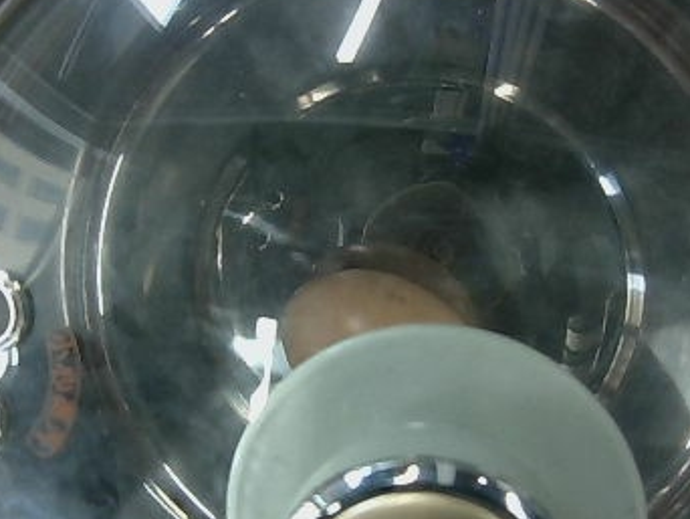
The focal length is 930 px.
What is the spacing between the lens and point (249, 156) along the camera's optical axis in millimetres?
262

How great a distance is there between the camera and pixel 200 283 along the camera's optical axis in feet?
0.870

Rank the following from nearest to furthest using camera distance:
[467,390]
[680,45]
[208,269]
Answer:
[467,390]
[680,45]
[208,269]

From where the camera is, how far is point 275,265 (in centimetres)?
26.8

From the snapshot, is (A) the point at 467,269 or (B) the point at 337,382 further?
(A) the point at 467,269

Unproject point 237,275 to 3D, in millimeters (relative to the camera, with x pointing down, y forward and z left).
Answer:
(5, 268, 31)

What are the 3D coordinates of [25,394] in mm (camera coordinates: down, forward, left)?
(33, 224, 77)

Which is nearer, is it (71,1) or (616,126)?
(71,1)

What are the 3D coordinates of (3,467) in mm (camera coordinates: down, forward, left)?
(49, 219, 80)

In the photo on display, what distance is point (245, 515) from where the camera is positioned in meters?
0.150

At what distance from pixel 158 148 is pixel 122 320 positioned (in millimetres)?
47

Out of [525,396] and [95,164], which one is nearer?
[525,396]

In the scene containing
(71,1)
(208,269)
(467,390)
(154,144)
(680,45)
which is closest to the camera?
(467,390)

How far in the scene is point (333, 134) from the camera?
0.264 meters

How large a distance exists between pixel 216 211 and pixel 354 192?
0.039m

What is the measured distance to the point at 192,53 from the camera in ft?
0.768

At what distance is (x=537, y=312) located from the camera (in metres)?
0.273

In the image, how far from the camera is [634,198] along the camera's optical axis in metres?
0.260

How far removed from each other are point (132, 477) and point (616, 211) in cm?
15.2

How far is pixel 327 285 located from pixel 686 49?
0.109 m

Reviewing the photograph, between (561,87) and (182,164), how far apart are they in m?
0.104

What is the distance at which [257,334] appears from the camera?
26.9 cm

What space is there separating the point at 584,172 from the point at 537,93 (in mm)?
27
